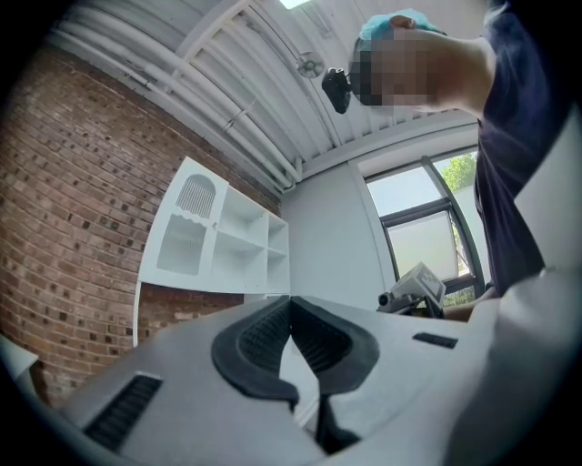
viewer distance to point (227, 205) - 1.01 metres
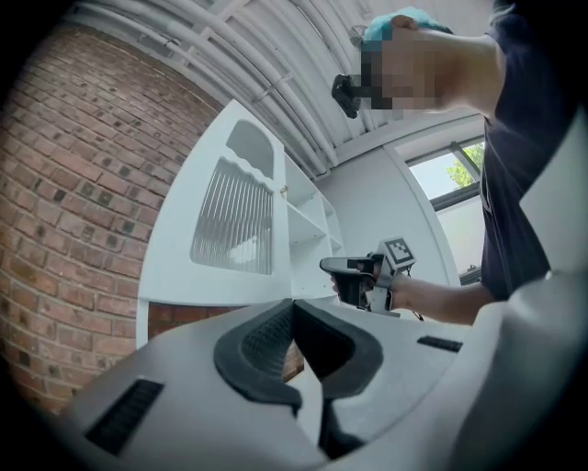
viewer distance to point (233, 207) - 0.28 metres
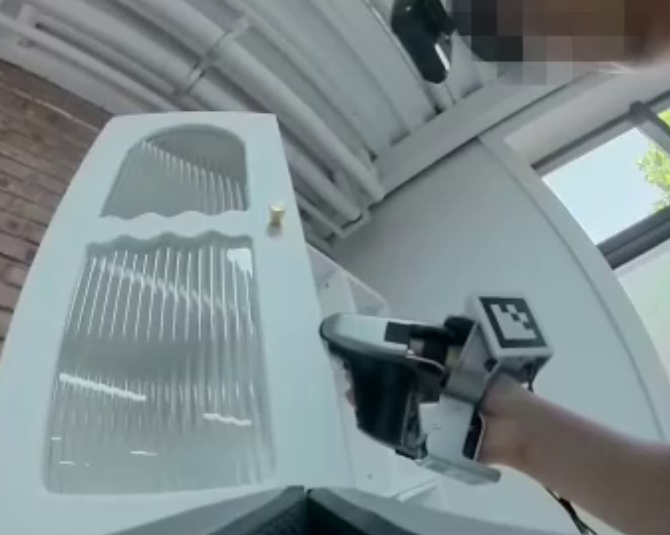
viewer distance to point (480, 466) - 0.17 metres
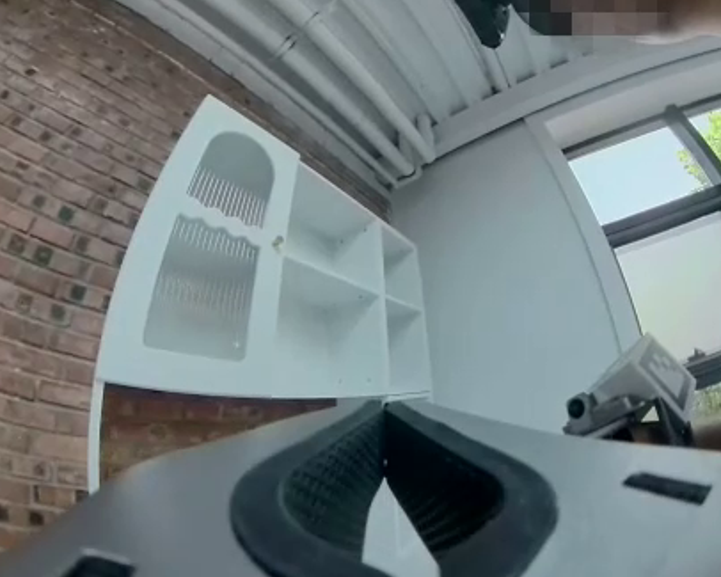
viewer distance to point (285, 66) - 0.99 metres
